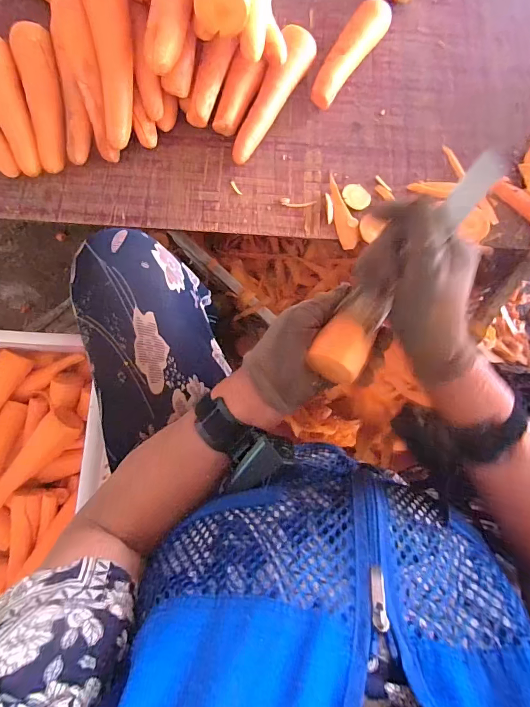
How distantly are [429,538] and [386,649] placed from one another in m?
0.09

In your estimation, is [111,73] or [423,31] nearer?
[111,73]

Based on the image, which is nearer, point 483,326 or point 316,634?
point 316,634

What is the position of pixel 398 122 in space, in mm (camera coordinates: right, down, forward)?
(191, -335, 480)

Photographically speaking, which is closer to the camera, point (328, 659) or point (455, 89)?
point (328, 659)

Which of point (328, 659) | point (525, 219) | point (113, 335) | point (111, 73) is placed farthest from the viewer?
point (525, 219)

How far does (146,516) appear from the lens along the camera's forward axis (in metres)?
0.34

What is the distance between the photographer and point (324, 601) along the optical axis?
25.1 centimetres

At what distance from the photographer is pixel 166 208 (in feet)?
1.52

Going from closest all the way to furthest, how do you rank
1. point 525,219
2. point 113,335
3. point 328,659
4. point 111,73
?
point 328,659, point 113,335, point 111,73, point 525,219

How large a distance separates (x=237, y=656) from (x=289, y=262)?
1.664 feet

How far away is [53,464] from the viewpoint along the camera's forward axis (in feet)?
2.20

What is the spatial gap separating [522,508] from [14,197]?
2.096 feet

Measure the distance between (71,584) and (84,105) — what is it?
20.02 inches

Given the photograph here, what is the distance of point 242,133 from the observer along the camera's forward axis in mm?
448

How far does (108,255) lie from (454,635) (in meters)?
0.39

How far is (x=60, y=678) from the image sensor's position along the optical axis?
0.22m

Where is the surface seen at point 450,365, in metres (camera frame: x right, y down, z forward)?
(0.145, 0.005, 0.294)

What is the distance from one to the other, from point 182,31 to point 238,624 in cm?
53.9

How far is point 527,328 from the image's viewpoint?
2.605 feet

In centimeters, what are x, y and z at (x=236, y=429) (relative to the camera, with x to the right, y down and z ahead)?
(-2.6, 6.2, 34.1)

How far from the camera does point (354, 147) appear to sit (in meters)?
0.47

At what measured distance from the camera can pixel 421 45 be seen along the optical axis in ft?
1.59
